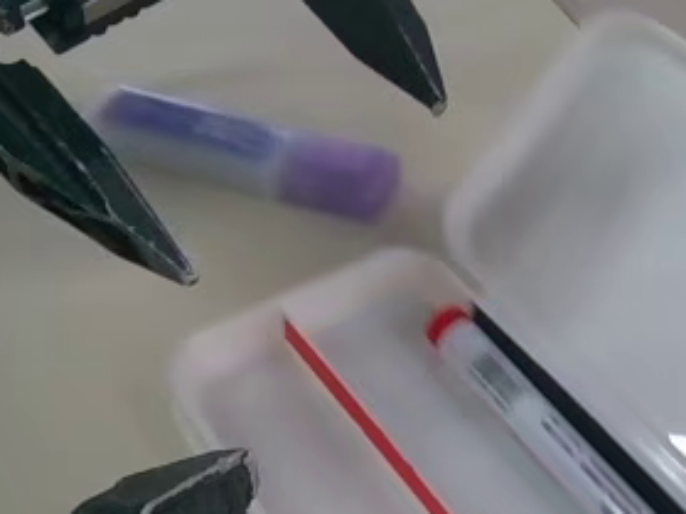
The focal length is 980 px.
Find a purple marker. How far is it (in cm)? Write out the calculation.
Pixel: (318, 170)
Edges: (96, 119), (395, 189)
Span in pixels = √((395 − 96)² + (189 − 119)²) = 307 px
Real span ≈ 10.5 cm
Distance from the camera = focal length × real span / span in pixels = 980 × 10.5 / 307 = 33.5 cm
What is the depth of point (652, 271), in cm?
26.0
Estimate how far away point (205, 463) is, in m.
0.09
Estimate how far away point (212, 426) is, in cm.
26.1
